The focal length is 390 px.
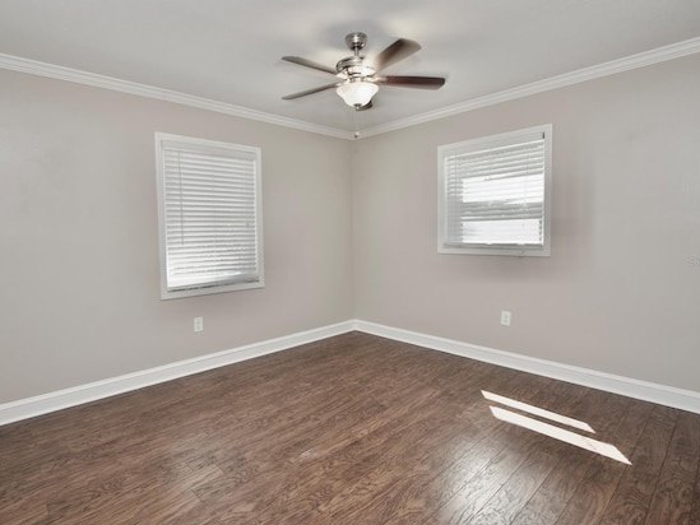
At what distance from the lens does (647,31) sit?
8.38 feet

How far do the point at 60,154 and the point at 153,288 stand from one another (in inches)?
48.4

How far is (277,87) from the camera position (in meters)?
3.25

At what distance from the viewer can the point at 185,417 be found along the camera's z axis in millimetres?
2712

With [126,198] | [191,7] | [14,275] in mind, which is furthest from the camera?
[126,198]

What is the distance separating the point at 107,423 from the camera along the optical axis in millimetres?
2602

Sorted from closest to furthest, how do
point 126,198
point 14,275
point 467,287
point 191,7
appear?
1. point 191,7
2. point 14,275
3. point 126,198
4. point 467,287

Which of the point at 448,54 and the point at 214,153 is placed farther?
the point at 214,153

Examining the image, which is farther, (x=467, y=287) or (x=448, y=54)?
(x=467, y=287)

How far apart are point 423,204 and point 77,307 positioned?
3.35 meters

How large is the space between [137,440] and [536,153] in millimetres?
3754

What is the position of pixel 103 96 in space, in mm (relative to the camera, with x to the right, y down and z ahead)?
(-1936, -1306, 2937)

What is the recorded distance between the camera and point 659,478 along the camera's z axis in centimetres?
213

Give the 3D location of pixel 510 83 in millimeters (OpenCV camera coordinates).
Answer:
(1341, -1507, 3360)

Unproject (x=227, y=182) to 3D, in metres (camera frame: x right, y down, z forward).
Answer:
(-1.20, -0.77, 3.71)

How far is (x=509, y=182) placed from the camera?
361cm

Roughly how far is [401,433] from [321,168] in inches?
122

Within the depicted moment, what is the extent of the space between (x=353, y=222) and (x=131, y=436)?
11.0ft

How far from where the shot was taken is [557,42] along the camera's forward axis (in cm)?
266

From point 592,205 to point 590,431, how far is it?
5.51ft

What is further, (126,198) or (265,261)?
(265,261)

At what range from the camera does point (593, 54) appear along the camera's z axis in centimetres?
286

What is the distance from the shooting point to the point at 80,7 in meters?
2.00
